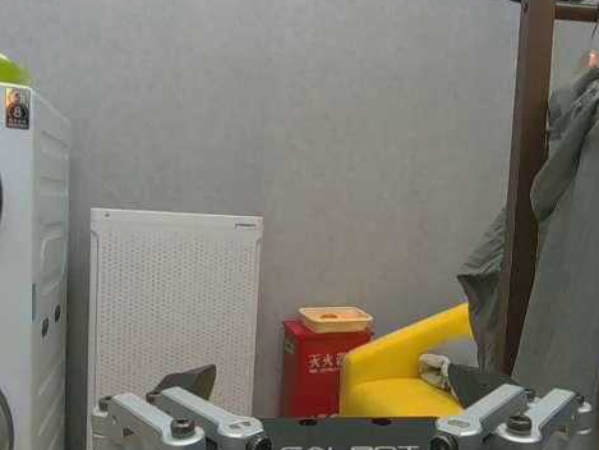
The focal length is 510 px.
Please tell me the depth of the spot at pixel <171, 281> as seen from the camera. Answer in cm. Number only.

169.3

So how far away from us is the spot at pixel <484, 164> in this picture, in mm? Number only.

2548

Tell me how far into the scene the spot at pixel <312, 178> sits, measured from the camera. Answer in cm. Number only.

225.7

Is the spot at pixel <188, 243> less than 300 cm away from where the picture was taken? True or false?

True

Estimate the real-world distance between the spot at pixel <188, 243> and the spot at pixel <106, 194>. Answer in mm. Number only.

505

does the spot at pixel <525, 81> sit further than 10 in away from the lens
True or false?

True

